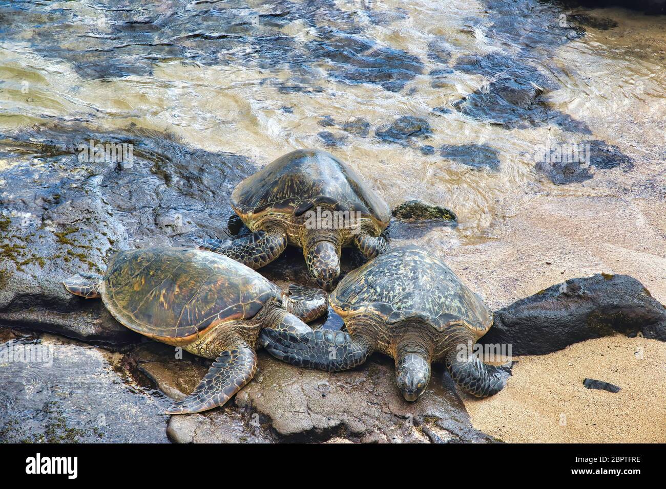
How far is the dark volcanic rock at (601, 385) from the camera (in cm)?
494.1
